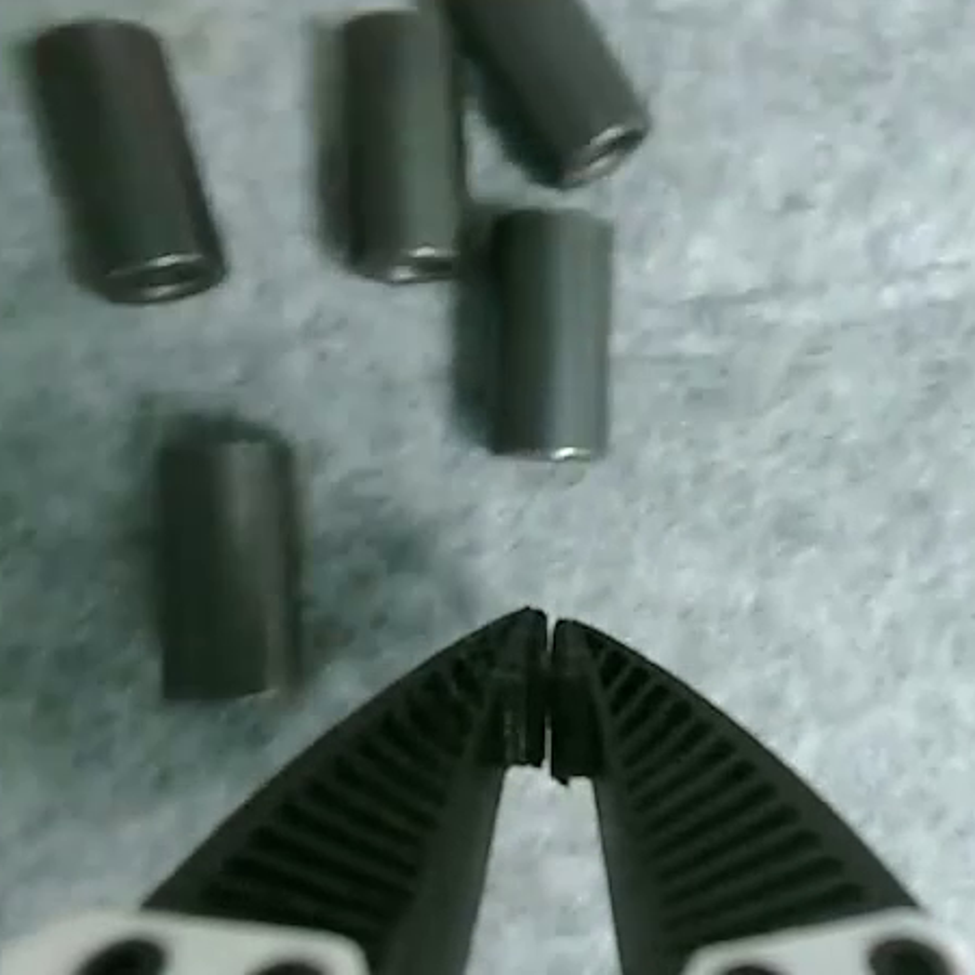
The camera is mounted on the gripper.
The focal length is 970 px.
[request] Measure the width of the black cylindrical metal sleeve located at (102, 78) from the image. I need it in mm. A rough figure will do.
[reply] Somewhere near 17 mm.
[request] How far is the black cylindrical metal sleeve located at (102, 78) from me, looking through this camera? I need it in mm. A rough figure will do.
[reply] It's 126 mm away.
